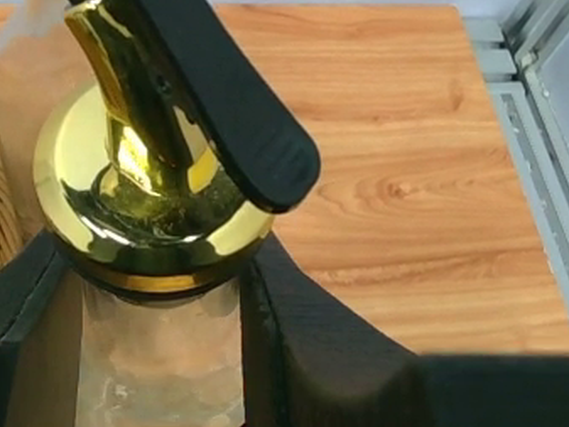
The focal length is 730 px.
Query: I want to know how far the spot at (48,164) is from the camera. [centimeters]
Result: 10.5 centimeters
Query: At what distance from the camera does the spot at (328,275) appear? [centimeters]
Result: 42.2 centimeters
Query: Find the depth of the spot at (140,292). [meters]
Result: 0.102 meters
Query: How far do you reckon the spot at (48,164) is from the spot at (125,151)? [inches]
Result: 0.5 inches
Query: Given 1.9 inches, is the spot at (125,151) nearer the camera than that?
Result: no
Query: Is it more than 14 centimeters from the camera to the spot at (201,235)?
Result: no
